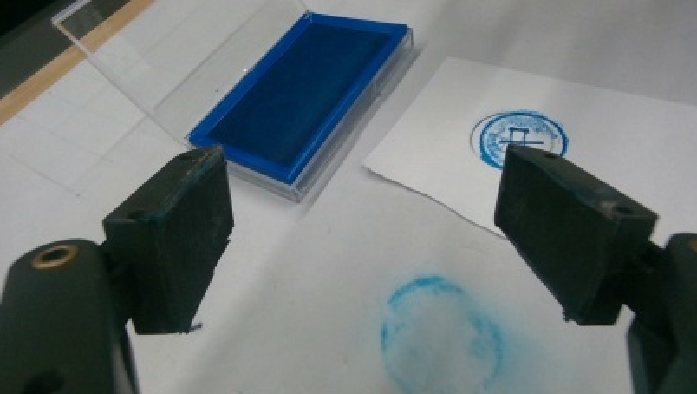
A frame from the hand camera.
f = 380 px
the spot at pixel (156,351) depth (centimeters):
17.0
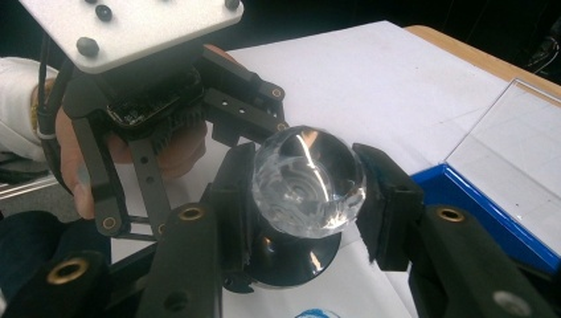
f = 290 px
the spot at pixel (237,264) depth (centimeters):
7.8
